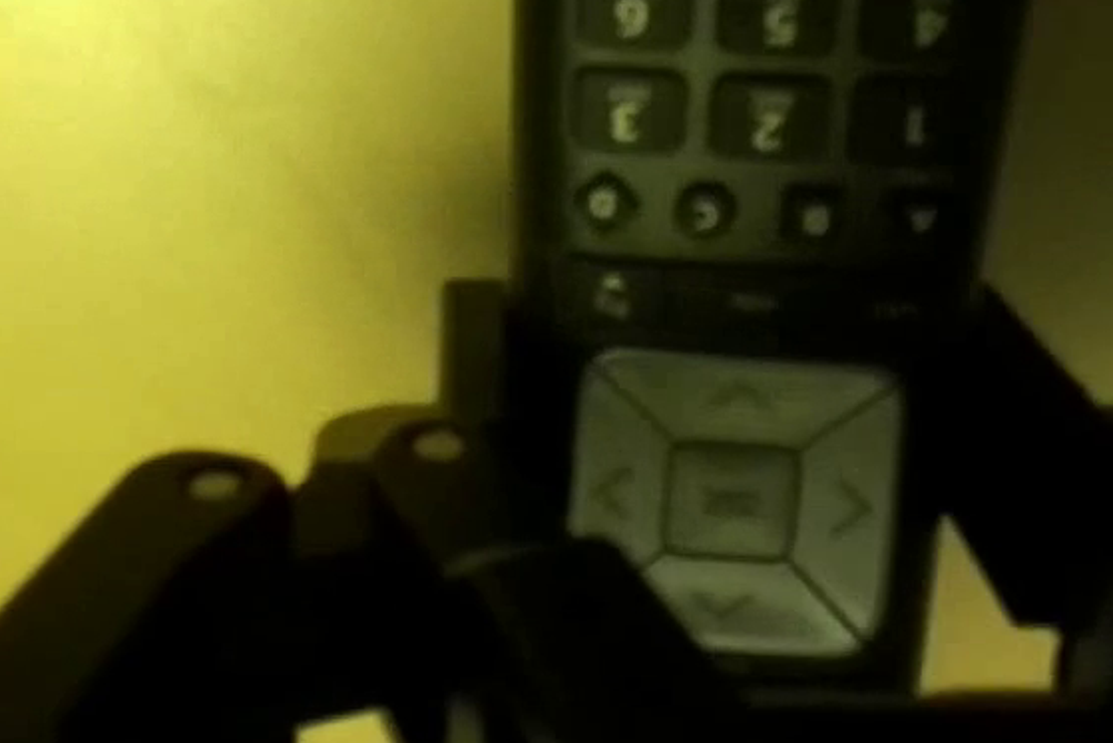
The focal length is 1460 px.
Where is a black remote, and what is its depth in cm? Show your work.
Position in the image: (777, 14)
Opposite edges: (518, 82), (1008, 82)
Apparent span = 1008 - 518 = 490 px
Real span ≈ 4.4 cm
Depth = focal length · real span / apparent span = 1460 · 4.4 / 490 = 13.1 cm
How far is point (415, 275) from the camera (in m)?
0.209
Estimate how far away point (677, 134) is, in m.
0.134
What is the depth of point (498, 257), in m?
0.207
